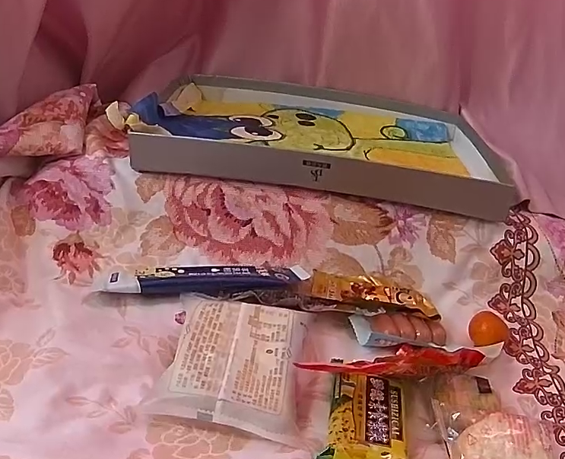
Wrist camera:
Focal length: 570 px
If I'm looking through this camera, how far away is the spot at (482, 71)? Reply in plain English.

About 27.8 inches.

closer to camera: the spot at (429, 446) or the spot at (506, 336)? Reply in plain English.

That's the spot at (429, 446).

camera to the spot at (1, 423) longer than camera to the spot at (138, 348)?

no

How far is it from the spot at (35, 264) over to the spot at (1, 423)? Reply in plain English.

Looks like 7.2 inches.

Any idea how far the spot at (429, 446) is from the spot at (138, 348)? Reply in plain English.

My estimate is 8.2 inches.

Distance of the spot at (532, 114) from the lens? Reply in plain English.

Maybe 27.5 inches.

What is the distance between the spot at (506, 336) and the spot at (482, 71), measured point to point? Reply in plain English.

Roughly 16.2 inches in a straight line.

